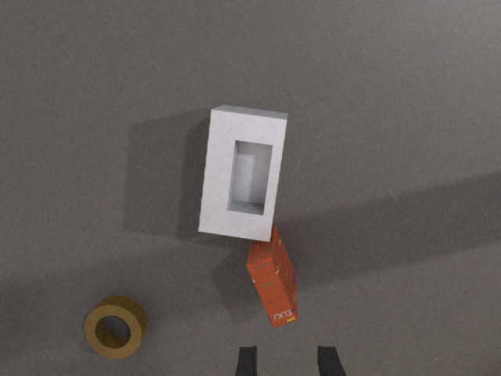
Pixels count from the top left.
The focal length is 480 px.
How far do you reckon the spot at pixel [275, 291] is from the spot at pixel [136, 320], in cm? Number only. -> 14.7
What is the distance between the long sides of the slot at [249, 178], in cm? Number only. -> 2.6
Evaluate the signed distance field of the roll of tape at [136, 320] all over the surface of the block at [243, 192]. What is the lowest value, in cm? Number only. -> 11.2
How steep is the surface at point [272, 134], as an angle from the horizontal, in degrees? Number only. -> 0
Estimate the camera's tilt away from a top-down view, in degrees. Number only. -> 14
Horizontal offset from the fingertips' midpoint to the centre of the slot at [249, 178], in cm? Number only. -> 3.6
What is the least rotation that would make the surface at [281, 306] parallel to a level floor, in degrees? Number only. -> 0
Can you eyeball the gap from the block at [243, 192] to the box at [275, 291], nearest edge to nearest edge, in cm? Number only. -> 0.4
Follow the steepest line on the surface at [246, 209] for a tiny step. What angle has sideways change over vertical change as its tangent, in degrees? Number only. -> 1
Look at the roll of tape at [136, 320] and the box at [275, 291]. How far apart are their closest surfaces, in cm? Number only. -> 12.2
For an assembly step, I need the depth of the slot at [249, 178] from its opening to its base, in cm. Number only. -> 3.1
